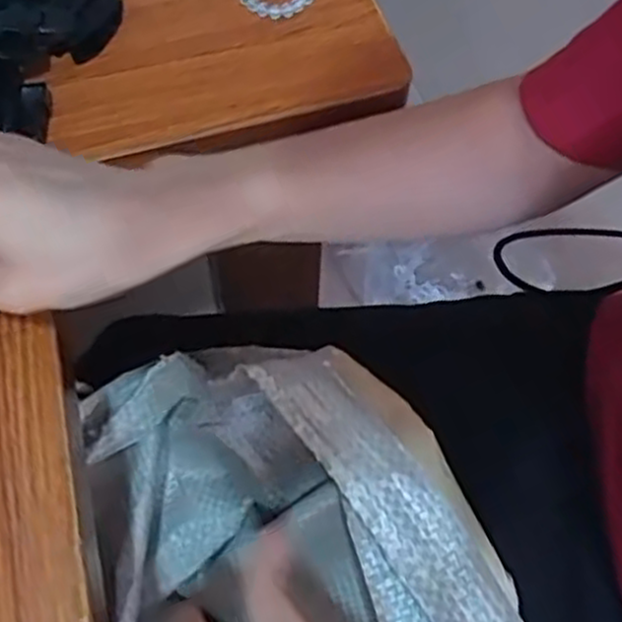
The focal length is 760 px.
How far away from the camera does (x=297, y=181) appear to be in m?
0.315

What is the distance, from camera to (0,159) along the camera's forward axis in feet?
0.878

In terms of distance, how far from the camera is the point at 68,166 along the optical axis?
0.281 m

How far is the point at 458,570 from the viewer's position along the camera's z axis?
333 millimetres

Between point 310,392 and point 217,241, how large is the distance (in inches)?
3.58

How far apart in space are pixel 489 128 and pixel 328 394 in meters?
0.144

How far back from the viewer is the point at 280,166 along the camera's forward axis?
0.315m

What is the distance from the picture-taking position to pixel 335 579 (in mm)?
446

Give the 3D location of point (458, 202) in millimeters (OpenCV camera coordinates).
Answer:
(70, -53, 355)

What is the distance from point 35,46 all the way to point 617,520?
0.365 metres

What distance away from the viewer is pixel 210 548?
0.462 meters

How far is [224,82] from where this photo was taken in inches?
15.44

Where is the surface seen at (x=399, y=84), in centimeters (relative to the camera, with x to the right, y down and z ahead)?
(4.7, -12.2, 39.2)

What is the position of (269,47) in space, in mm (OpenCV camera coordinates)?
(-23, -148, 405)

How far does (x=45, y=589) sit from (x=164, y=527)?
0.182 meters

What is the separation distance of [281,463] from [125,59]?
9.59 inches

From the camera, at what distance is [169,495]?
47.2 cm
